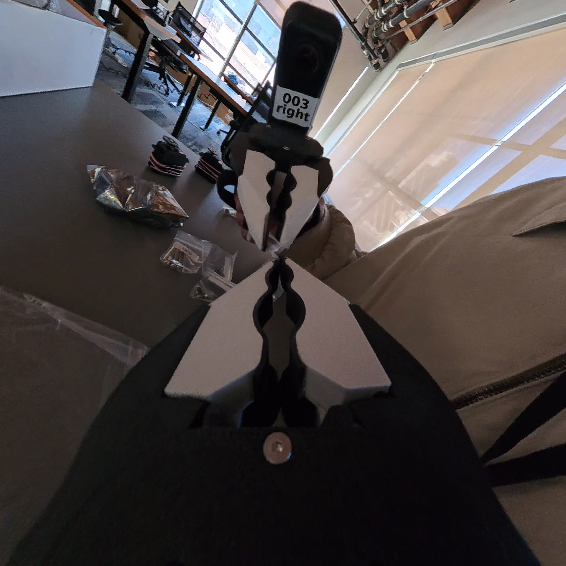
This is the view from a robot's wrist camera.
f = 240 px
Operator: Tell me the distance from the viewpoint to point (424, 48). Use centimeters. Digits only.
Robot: 371.1
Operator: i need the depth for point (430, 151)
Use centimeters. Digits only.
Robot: 255.5
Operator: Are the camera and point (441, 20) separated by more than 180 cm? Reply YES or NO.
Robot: YES.
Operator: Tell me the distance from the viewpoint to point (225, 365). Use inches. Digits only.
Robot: 2.8
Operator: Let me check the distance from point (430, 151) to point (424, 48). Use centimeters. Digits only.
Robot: 260.8
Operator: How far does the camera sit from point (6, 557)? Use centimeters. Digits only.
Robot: 9.0
